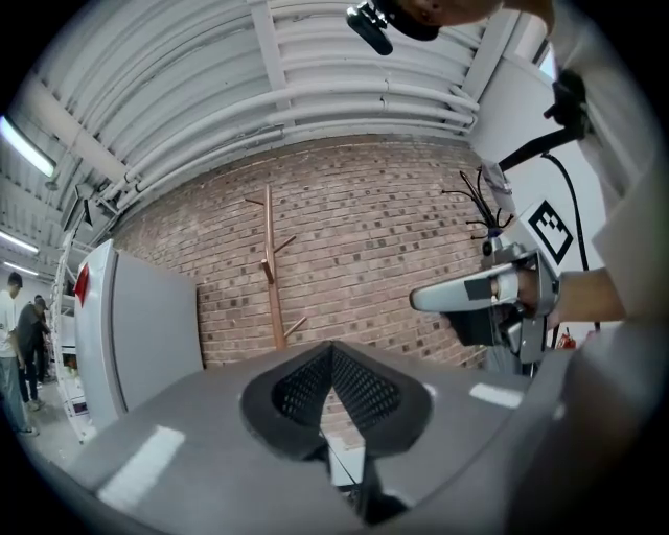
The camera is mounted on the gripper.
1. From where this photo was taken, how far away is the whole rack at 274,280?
Roughly 0.478 m from the viewpoint.
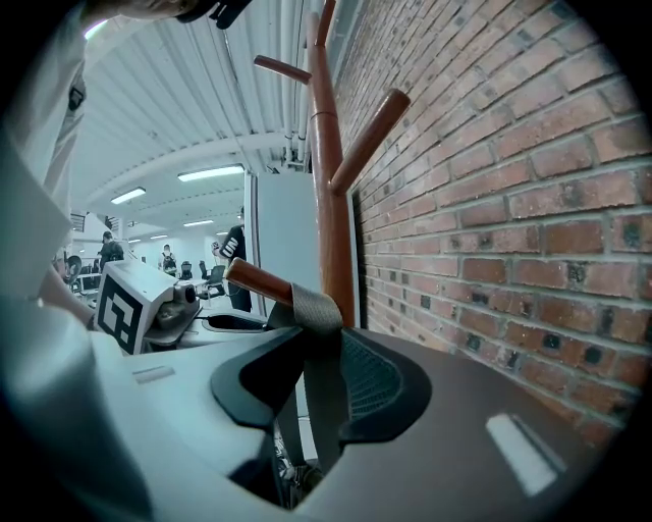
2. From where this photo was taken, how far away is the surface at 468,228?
Roughly 0.270 m from the viewpoint.
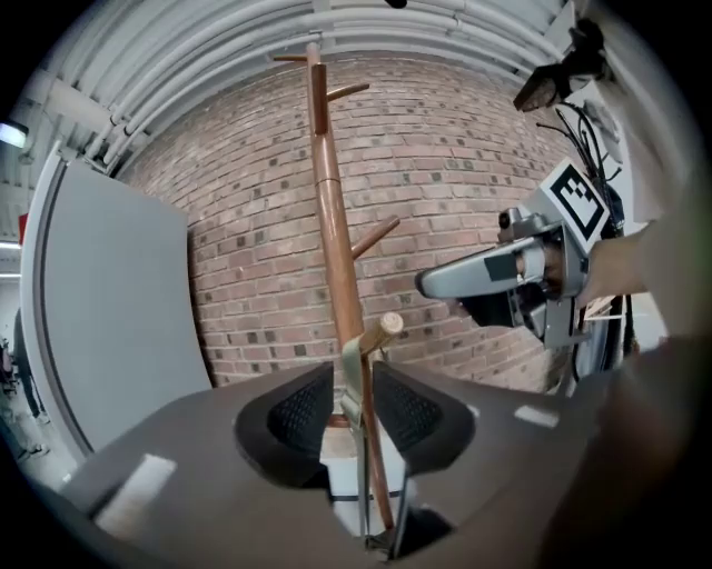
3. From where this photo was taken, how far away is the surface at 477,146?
Roughly 0.497 m from the viewpoint.
